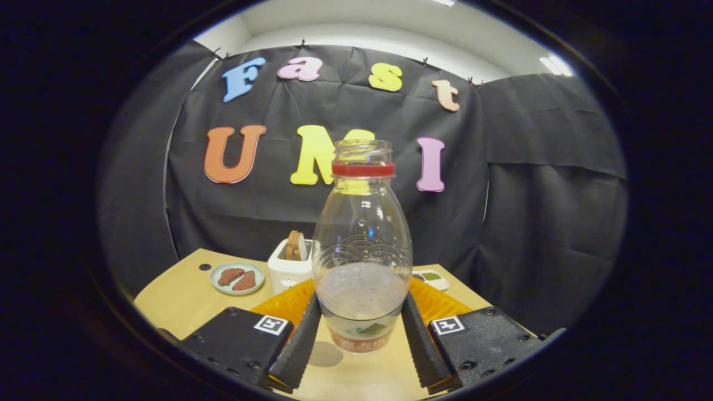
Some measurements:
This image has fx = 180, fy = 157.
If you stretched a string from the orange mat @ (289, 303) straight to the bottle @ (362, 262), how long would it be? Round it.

Around 0.06 m.

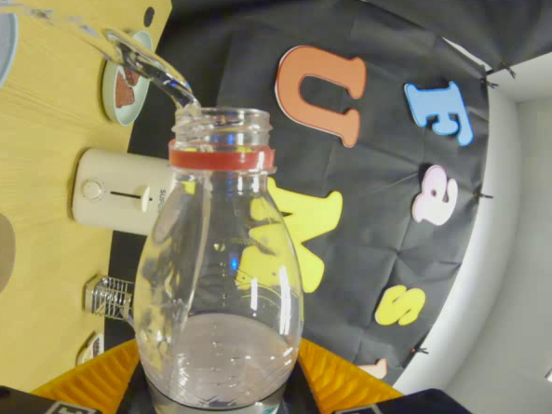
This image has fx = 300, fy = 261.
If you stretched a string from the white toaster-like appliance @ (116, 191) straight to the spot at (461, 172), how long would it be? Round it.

Around 1.29 m.

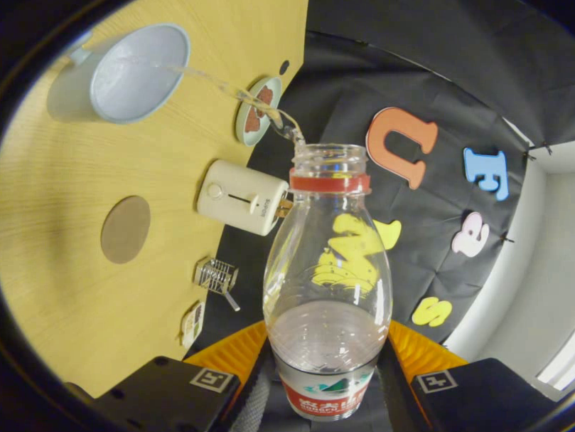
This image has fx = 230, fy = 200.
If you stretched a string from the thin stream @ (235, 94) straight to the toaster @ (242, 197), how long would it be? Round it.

Around 0.23 m.

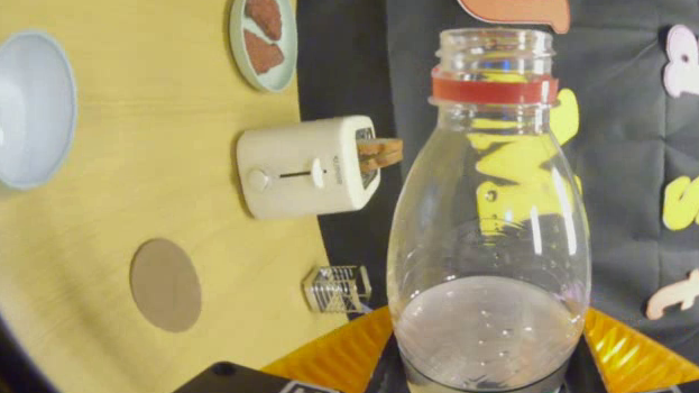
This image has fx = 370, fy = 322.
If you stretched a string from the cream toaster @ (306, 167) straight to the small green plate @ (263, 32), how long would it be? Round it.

Around 0.29 m.

